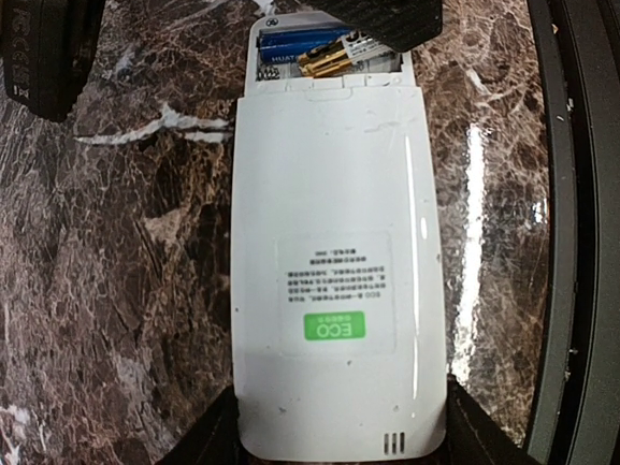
If the image is read out row by row starting from the top, is the green ECO sticker at <323, 325> reached after the blue battery at <280, 46>?
yes

Would the green ECO sticker at <323, 325> have a smaller row number than the blue battery at <280, 46> in an image array where row 0 is the top?
no

